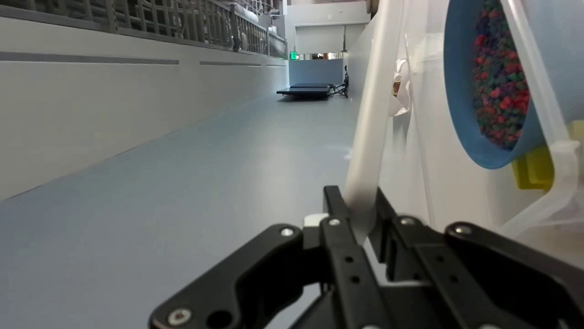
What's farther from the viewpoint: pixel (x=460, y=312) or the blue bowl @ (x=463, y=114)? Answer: blue bowl @ (x=463, y=114)
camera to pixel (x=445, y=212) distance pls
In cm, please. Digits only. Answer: 66.4
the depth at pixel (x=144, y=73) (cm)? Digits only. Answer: 243.4
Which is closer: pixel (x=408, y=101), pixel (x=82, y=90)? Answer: pixel (x=408, y=101)
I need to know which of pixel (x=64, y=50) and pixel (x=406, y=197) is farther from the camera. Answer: pixel (x=64, y=50)
